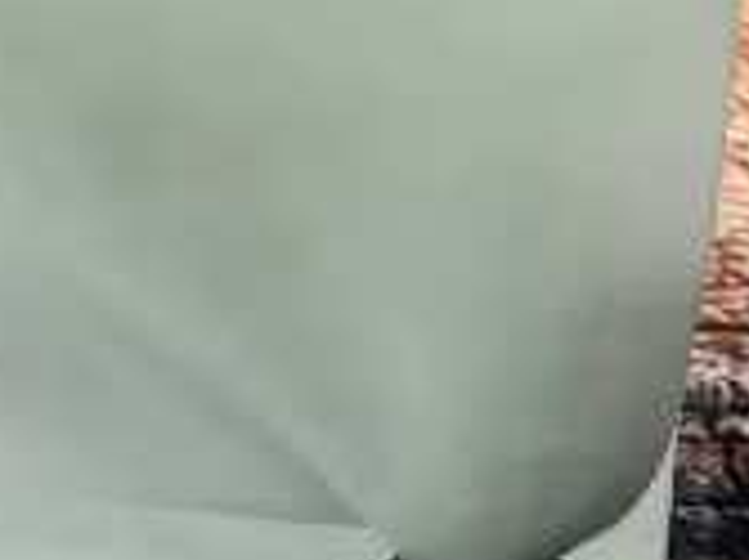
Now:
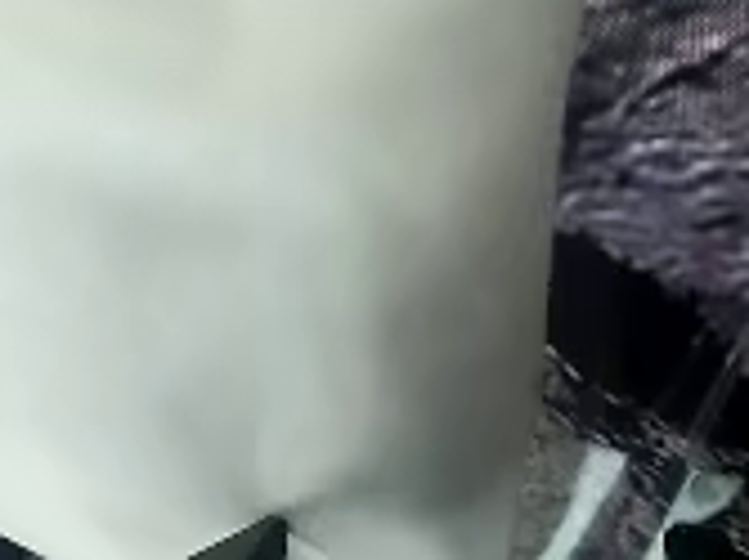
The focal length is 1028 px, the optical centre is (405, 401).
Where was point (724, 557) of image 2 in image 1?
on the gripper
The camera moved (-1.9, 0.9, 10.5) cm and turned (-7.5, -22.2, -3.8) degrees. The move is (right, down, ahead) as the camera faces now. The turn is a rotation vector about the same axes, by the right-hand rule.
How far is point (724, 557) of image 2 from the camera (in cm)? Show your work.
Same point in image 1: it moves with the camera, so can't triangulate
Depth ≈ 14.8 cm
